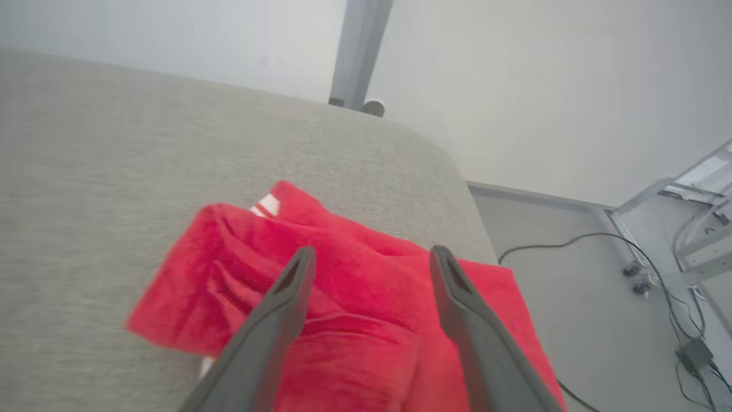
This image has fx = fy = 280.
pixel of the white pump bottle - not found
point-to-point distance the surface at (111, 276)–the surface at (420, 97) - 59.2 centimetres
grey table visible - true
